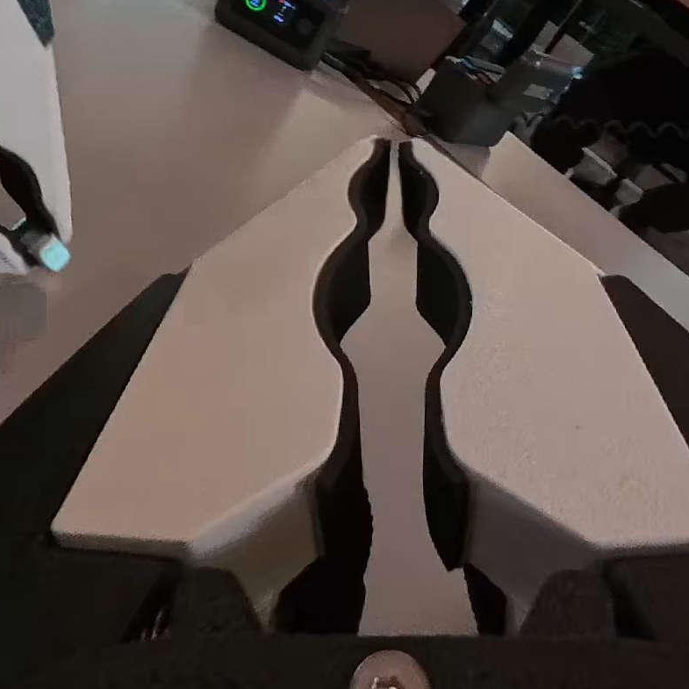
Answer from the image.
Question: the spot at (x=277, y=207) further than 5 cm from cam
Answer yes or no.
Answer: yes

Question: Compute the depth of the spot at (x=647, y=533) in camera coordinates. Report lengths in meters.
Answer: 0.068 m

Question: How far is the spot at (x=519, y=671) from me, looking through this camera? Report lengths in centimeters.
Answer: 5.6 cm

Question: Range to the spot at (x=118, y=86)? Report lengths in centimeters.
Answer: 31.8 cm

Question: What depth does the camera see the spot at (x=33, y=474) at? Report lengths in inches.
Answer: 3.0 in

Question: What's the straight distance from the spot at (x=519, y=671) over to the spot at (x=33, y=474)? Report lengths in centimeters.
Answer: 4.9 cm

